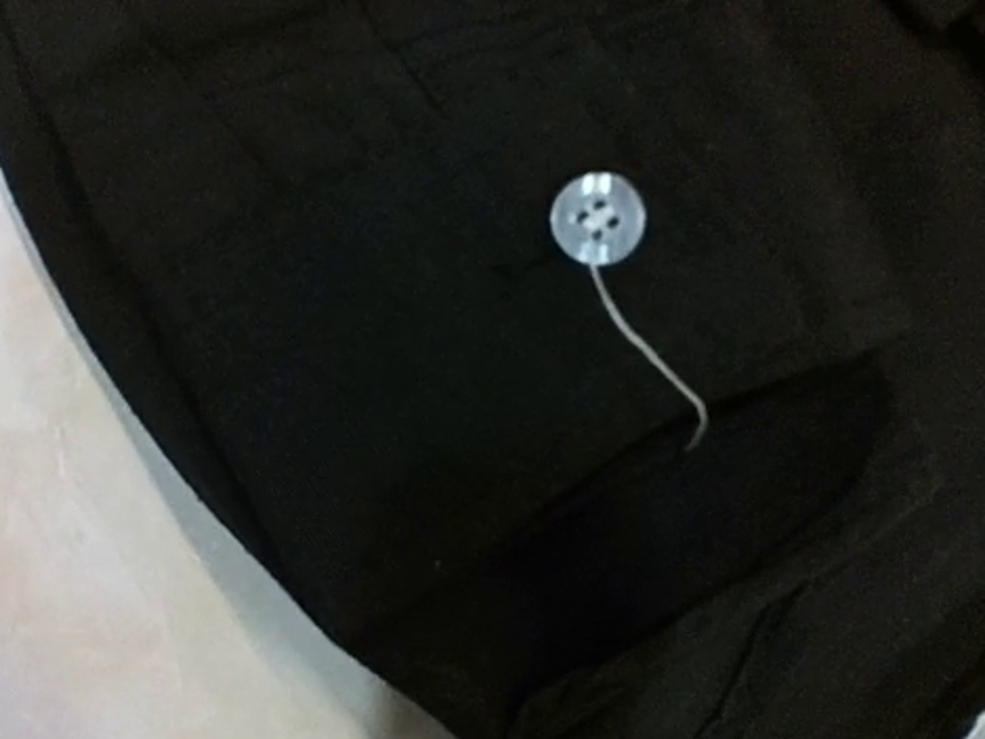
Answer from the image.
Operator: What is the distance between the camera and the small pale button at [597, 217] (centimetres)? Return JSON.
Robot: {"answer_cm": 9.1}
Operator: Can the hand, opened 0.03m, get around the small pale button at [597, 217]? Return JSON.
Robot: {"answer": true}
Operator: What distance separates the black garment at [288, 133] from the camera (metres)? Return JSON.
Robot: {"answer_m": 0.092}
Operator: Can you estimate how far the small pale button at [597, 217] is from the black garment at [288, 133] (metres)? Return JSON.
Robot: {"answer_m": 0.044}
